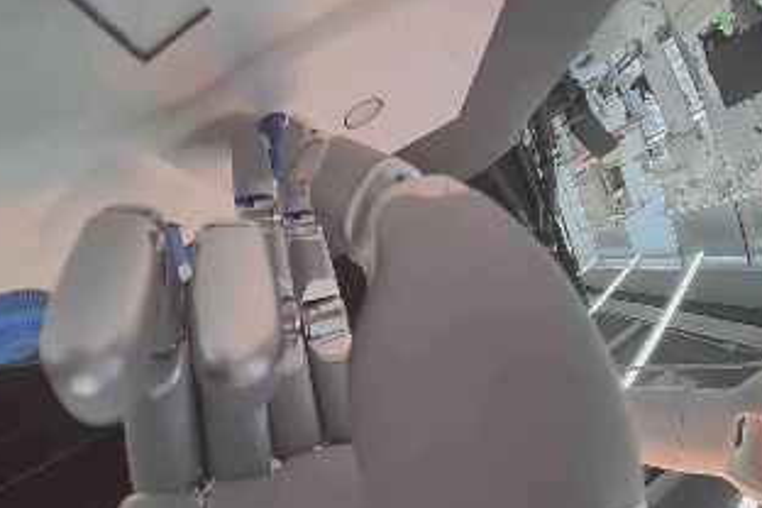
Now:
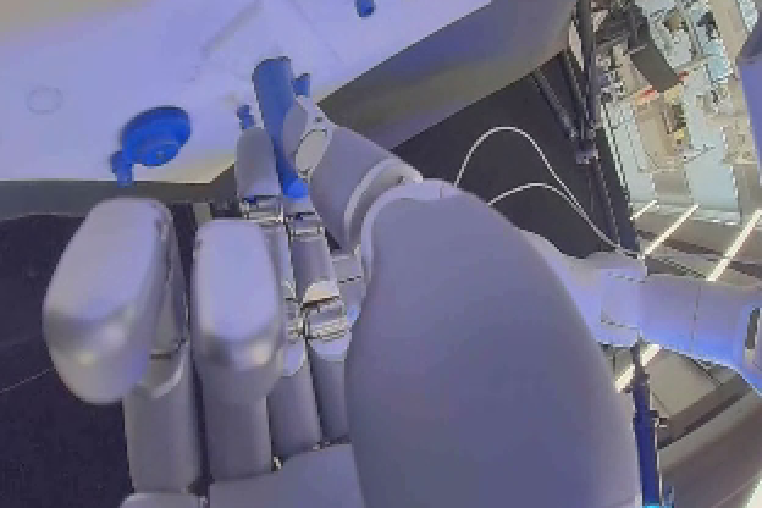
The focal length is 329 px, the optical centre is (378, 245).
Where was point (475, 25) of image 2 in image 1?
[435, 141]
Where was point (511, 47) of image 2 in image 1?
[470, 153]
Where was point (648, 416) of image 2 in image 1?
out of view
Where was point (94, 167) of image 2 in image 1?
out of view
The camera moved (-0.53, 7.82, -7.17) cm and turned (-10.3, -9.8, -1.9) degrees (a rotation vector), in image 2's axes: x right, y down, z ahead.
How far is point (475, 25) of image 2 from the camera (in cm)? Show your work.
Match in image 1: (435, 141)
Lens distortion: too large to triangulate
Estimated depth ≈ 34.8 cm
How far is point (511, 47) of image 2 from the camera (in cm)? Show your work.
Match in image 1: (470, 153)
Lens distortion: too large to triangulate
Estimated depth ≈ 46.5 cm
